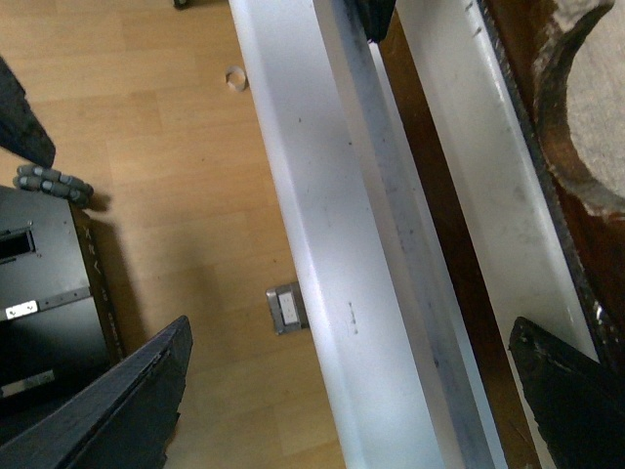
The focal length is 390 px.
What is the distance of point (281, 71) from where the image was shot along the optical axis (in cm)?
27.5

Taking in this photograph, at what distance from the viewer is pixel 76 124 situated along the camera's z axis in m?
0.961

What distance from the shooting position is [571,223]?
0.280 ft

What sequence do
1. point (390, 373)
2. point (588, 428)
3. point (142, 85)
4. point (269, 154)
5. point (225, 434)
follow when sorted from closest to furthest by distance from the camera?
point (588, 428) → point (390, 373) → point (269, 154) → point (225, 434) → point (142, 85)

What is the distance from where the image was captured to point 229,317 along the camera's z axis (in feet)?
3.151

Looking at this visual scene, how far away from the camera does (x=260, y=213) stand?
40.04 inches

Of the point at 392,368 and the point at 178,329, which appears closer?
the point at 178,329

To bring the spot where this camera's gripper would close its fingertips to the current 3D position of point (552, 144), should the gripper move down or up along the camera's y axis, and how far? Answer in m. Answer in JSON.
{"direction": "up", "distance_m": 0.044}

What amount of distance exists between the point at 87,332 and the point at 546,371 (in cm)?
85.0

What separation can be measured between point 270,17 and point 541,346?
284mm

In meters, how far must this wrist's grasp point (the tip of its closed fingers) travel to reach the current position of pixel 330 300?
0.148

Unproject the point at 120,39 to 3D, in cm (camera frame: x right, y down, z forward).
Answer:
(-50.6, -52.6, 101.4)

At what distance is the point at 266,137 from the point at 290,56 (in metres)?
0.065

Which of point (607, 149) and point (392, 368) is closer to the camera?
point (607, 149)

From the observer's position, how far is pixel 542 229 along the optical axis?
0.295 feet

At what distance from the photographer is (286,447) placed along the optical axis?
0.937m

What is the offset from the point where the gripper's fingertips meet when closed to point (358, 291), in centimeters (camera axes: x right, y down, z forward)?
(2.2, 1.1, 15.1)

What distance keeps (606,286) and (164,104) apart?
1.092m

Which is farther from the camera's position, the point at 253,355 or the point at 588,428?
the point at 253,355

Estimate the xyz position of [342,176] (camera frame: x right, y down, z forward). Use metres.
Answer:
(0.020, -0.043, 0.266)

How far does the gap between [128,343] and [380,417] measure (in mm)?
828

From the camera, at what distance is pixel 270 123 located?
266 mm

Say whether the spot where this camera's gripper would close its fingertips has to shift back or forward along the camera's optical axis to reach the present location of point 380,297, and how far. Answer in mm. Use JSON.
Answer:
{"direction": "forward", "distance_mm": 153}

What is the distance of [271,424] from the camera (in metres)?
0.939

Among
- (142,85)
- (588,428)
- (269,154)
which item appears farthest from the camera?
(142,85)

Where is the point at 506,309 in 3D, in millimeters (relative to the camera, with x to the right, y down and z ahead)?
(52, 19, 104)

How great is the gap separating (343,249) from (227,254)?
0.766 meters
